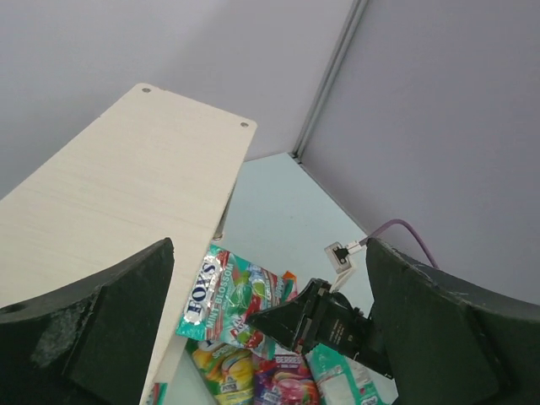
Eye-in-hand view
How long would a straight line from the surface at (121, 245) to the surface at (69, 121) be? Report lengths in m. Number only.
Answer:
0.41
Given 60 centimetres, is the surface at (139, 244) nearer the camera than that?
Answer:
Yes.
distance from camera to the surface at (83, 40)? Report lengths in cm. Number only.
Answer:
52
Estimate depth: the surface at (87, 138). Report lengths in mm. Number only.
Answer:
397
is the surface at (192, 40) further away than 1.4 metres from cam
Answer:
No.
